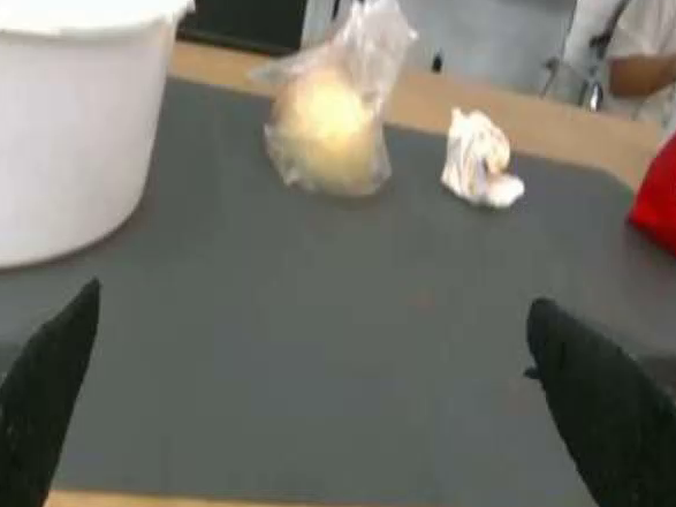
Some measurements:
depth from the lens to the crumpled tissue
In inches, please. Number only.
18.3
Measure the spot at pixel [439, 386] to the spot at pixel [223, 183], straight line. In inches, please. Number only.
6.9
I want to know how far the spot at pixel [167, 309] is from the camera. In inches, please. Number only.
10.0
